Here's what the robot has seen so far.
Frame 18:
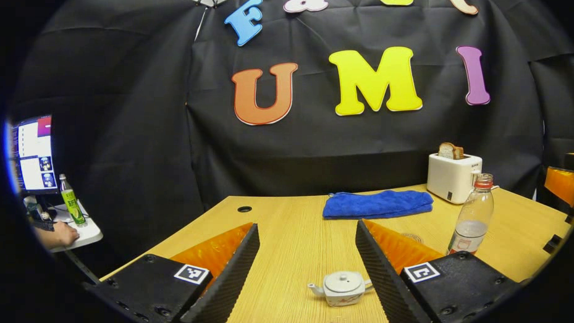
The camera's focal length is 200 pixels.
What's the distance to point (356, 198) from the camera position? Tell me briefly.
Around 23.4 inches.
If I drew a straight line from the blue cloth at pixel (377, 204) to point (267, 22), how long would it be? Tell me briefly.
It comes to 40.7 inches.
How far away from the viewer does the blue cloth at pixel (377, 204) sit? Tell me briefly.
20.7 inches or so.
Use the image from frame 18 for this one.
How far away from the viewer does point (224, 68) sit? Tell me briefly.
Maybe 32.3 inches.
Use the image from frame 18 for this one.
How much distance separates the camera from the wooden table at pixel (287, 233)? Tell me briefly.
It's 19.4 inches away.
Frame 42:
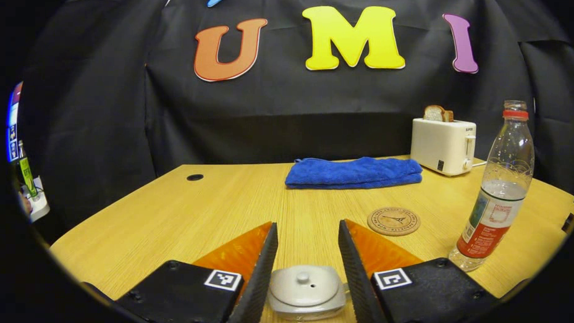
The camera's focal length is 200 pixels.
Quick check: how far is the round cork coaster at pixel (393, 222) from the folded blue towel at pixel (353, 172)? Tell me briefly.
Just about 7.4 inches.
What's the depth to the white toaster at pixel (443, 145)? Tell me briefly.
It's roughly 14.8 inches from the lens.
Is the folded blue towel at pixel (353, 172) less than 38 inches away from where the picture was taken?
yes
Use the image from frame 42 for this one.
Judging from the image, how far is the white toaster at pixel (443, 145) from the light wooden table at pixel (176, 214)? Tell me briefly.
approx 24.8 inches
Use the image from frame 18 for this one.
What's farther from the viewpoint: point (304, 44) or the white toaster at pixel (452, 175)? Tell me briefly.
The more distant is point (304, 44).
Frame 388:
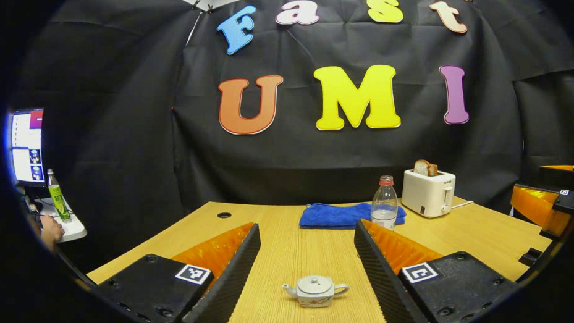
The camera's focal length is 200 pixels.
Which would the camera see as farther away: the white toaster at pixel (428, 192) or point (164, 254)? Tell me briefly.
I think the white toaster at pixel (428, 192).
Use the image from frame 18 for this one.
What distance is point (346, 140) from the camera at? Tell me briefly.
That's 27.0 inches.
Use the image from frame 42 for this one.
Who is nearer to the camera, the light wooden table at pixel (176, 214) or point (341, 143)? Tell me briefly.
The light wooden table at pixel (176, 214) is closer to the camera.
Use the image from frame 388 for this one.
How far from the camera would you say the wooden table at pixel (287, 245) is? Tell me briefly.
I'd say 19.0 inches.
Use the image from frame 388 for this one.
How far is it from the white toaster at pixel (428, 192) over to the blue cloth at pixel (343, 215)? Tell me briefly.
They're about 11.1 inches apart.
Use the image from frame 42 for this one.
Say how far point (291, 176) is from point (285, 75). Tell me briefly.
I get 14.8 inches.
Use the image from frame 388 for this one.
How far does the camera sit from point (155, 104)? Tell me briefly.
28.9 inches, roughly.
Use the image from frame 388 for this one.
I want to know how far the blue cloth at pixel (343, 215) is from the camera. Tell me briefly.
The depth is 23.0 inches.
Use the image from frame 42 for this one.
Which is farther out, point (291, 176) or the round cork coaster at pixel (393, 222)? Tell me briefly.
The farther one is point (291, 176).
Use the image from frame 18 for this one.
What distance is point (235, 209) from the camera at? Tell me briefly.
It's 26.6 inches away.
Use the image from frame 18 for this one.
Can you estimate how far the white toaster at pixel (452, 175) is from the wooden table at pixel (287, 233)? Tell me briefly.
Estimated: 20.1 inches.
